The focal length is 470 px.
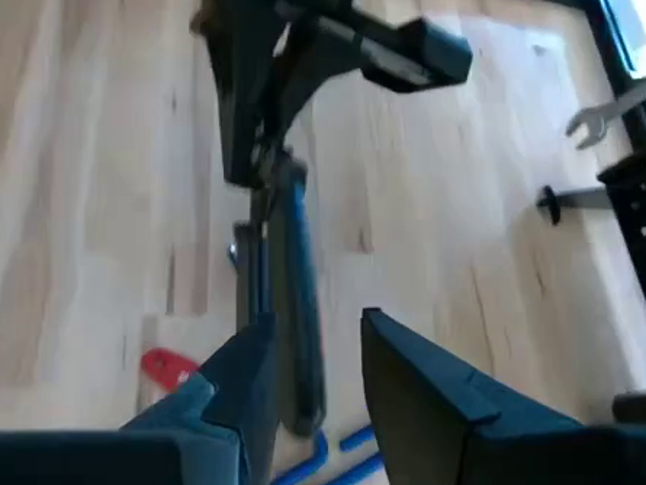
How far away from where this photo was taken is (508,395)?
68 mm

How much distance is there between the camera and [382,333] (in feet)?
0.297

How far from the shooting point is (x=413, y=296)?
37.8 centimetres

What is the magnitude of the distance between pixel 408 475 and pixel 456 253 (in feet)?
1.129

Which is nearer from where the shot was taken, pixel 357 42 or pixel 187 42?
pixel 357 42

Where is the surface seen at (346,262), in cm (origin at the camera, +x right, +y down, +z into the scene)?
(1.7, 1.5, 37.0)

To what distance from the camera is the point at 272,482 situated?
29.2cm

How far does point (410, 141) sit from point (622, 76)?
0.300 meters

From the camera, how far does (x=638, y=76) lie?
1.837ft

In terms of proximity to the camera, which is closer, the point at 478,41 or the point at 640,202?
the point at 640,202

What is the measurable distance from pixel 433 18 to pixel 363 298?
330mm

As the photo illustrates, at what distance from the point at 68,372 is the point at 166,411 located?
10.36 inches

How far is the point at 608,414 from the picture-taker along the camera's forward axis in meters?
0.397

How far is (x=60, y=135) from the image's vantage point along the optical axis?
0.331 meters

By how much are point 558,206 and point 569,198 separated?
0.048 feet

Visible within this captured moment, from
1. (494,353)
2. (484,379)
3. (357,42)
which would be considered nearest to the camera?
(484,379)

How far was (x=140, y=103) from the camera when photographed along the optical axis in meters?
0.363

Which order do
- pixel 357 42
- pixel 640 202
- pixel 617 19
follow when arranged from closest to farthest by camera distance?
pixel 357 42 → pixel 640 202 → pixel 617 19

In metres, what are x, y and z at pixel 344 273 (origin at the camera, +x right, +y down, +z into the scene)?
(0.016, 0.024, 0.366)

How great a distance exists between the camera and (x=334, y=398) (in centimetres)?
32.7

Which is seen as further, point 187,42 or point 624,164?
point 624,164

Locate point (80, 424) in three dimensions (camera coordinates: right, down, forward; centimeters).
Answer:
(-14.6, 11.0, 26.8)

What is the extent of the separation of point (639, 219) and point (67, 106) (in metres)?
0.491
